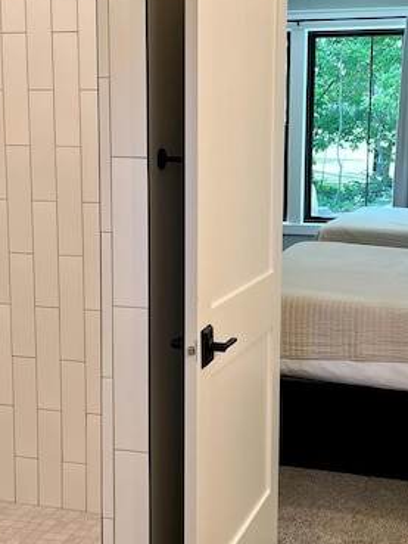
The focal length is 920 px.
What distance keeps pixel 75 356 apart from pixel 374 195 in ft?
17.4

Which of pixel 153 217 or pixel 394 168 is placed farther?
pixel 394 168

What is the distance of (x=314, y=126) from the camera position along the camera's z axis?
8.25m

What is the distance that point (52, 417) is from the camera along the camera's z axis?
11.3 ft

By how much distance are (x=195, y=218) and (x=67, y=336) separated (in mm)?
1298

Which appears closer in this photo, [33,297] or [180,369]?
[180,369]

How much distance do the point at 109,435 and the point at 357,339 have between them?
170 cm

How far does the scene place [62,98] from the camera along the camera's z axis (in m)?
3.27

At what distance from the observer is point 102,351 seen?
250cm

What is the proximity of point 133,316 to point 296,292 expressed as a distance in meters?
1.81

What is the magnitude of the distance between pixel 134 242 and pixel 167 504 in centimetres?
79

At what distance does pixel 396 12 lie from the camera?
7688 mm

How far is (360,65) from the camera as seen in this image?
8083 mm

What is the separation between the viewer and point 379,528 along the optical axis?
3.45 meters

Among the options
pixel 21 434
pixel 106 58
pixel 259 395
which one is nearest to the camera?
pixel 106 58

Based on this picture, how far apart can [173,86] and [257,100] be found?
316 millimetres

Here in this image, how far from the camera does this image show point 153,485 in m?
2.53

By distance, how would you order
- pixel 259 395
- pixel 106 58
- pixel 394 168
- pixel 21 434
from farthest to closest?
pixel 394 168
pixel 21 434
pixel 259 395
pixel 106 58

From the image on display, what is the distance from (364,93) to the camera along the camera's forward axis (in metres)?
8.10

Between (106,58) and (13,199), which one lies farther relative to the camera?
(13,199)

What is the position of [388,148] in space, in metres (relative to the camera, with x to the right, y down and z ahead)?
(1.61, -1.08, 8.08)

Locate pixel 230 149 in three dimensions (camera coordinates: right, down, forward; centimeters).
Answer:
(7, -33, 248)

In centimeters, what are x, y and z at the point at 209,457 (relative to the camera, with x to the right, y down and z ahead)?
(2, 49, 244)
